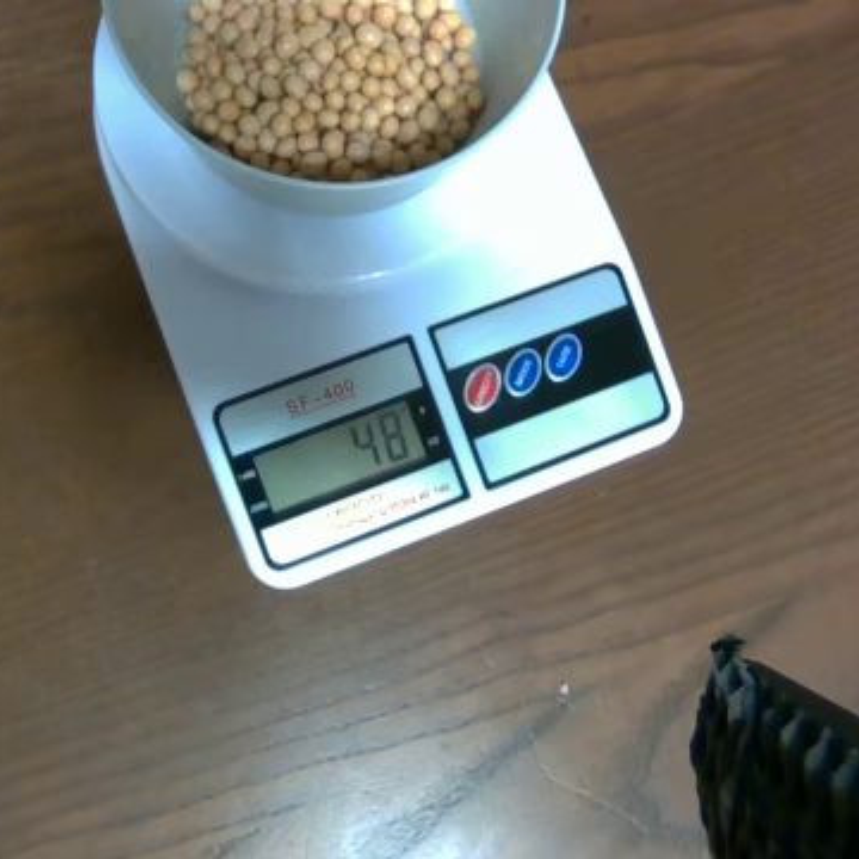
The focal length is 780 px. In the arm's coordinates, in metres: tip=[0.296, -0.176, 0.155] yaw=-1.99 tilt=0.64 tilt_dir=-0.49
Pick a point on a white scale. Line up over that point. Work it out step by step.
White scale: pixel (418, 354)
Spot straight below the gripper: (303, 621)
Offset right in the image: about 0.036 m
Offset up in the image: about 0.086 m
Image right, in the arm's axes = (cos(yaw), sin(yaw)) = (cos(-1.99), sin(-1.99)) = (-0.407, -0.913)
Image up, in the arm's axes = (-sin(yaw), cos(yaw)) = (0.913, -0.407)
Move = offset right * image right + offset up * image up = 0.036 * (-0.407, -0.913) + 0.086 * (0.913, -0.407) = (0.064, -0.068) m
New position = tip + move = (0.296, -0.176) + (0.064, -0.068) = (0.360, -0.244) m
Distance to move = sqrt(0.064^2 + (-0.068)^2) = 0.093 m
Lined up before moving (within 0.02 m)? 0.093 >= 0.02, so no
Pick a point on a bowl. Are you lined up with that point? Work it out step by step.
Bowl: pixel (340, 194)
Spot straight below the gripper: (303, 621)
Offset right in the image: about 0.006 m
Offset up in the image: about 0.111 m
Image right, in the arm's axes = (cos(yaw), sin(yaw)) = (cos(-1.99), sin(-1.99)) = (-0.407, -0.913)
Image up, in the arm's axes = (-sin(yaw), cos(yaw)) = (0.913, -0.407)
Move = offset right * image right + offset up * image up = 0.006 * (-0.407, -0.913) + 0.111 * (0.913, -0.407) = (0.099, -0.051) m
New position = tip + move = (0.296, -0.176) + (0.099, -0.051) = (0.395, -0.227) m
Distance to move = sqrt(0.099^2 + (-0.051)^2) = 0.111 m
Lined up (within 0.02 m)? 0.111 >= 0.02, so no
